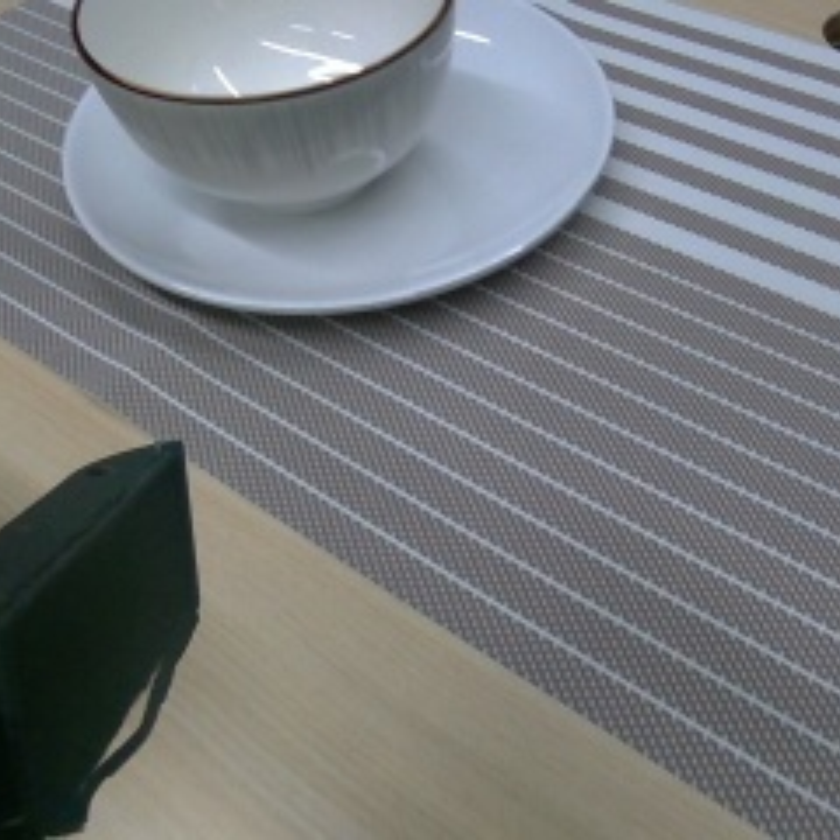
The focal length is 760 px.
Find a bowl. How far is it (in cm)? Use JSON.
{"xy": [267, 96], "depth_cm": 19.9}
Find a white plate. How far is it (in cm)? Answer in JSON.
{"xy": [502, 169], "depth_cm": 27.7}
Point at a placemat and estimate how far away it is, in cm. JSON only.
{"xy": [568, 446], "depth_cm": 21.9}
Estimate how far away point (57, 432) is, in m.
0.227
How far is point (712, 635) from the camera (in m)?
0.187
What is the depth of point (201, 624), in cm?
19.2
